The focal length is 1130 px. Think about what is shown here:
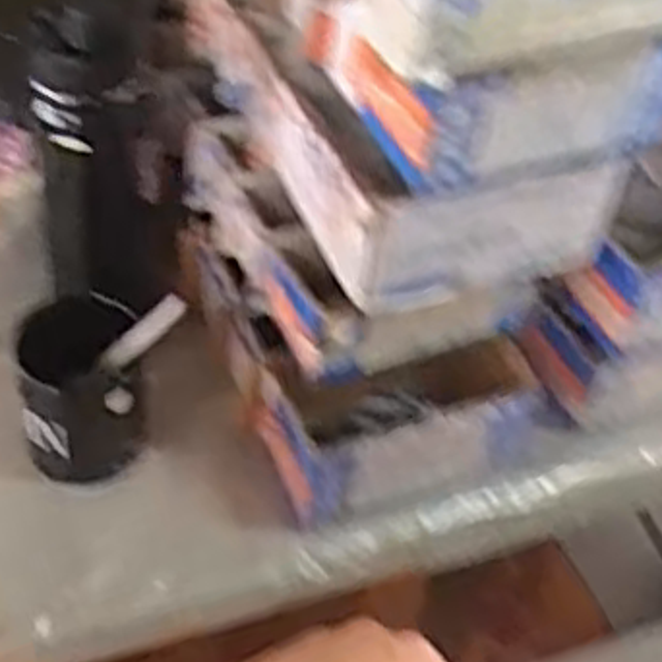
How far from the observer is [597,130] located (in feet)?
1.955

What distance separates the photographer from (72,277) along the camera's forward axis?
78.2 cm

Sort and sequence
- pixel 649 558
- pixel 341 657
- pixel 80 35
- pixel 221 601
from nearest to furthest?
1. pixel 341 657
2. pixel 80 35
3. pixel 221 601
4. pixel 649 558

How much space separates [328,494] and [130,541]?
126 mm

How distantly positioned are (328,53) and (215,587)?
1.083 ft

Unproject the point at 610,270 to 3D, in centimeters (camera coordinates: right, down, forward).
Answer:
(16.7, -3.8, 70.0)

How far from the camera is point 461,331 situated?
70.9cm

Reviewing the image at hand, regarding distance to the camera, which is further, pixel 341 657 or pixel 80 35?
pixel 80 35

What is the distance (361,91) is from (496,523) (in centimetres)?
31.2

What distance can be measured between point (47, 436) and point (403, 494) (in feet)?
0.762

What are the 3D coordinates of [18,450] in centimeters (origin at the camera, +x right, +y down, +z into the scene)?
(-20.8, 8.0, 74.9)

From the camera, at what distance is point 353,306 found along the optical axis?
2.117 feet

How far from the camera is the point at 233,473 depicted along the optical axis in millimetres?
752

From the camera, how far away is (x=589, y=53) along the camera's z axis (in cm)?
53.8

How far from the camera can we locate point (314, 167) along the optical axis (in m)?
0.637

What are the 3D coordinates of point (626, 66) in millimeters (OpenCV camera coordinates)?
(143, -129, 560)

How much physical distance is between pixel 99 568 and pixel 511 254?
310 millimetres

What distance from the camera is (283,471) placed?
2.334 ft

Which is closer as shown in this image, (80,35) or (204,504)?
(80,35)

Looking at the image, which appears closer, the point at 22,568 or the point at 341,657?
the point at 341,657

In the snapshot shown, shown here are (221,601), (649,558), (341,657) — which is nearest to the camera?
(341,657)

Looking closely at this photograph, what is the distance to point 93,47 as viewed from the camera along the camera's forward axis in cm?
64.2

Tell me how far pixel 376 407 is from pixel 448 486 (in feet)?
0.226
